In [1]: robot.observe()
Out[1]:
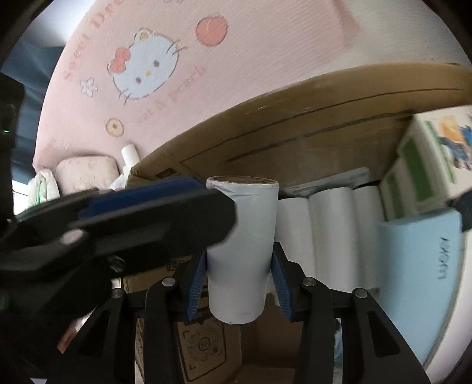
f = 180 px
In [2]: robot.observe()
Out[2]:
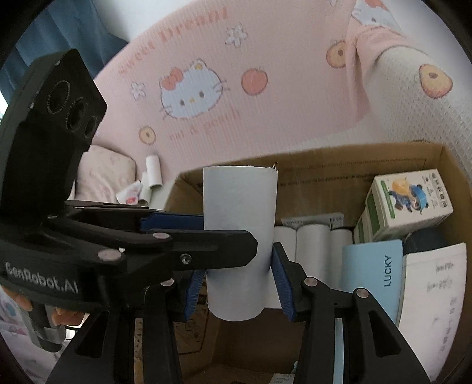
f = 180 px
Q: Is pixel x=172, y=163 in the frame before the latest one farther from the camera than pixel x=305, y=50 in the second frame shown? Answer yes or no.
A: no
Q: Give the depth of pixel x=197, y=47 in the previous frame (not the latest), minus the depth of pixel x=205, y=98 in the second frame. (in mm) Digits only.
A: -141
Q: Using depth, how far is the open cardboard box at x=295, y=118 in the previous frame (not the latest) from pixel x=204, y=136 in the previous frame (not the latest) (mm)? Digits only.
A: 55
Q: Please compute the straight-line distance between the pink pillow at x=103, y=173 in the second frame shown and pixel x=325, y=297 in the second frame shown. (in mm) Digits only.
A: 714
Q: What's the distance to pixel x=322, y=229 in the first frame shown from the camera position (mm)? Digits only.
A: 148
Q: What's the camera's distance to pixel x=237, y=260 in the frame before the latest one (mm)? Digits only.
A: 95
